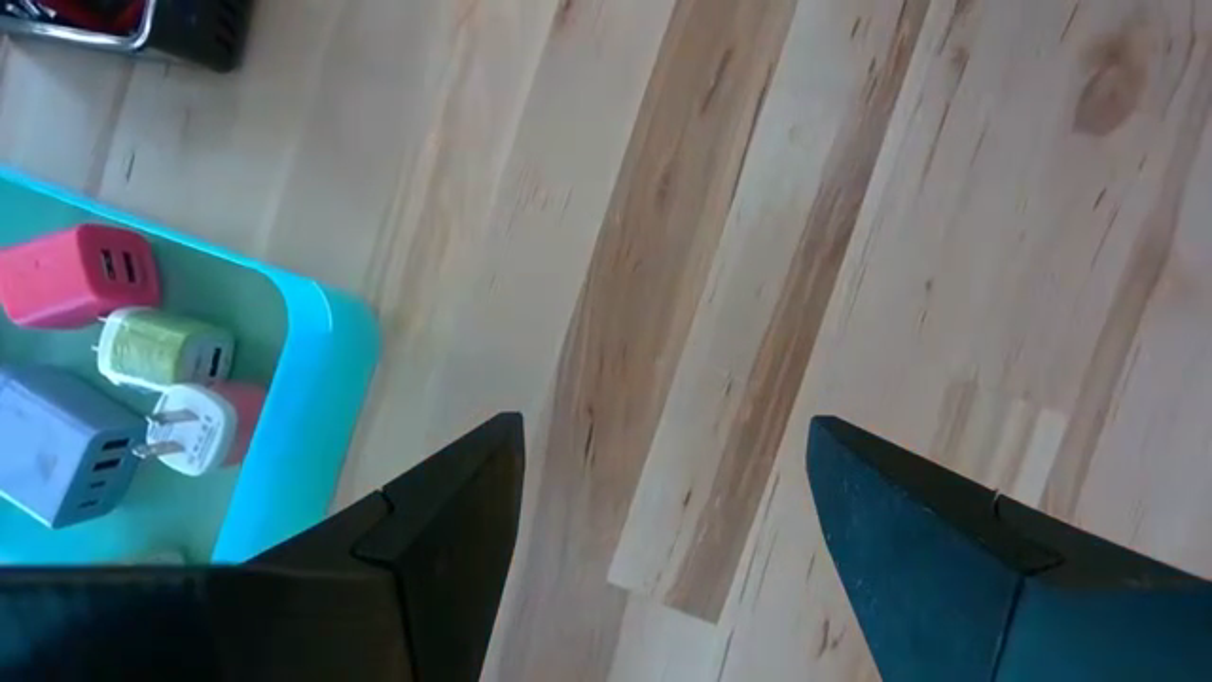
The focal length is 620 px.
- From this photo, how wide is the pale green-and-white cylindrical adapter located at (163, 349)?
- Roughly 3.0cm.
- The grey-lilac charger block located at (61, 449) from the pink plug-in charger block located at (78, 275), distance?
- Roughly 6.9cm.
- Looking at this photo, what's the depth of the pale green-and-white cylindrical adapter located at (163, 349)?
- Roughly 23.0cm.
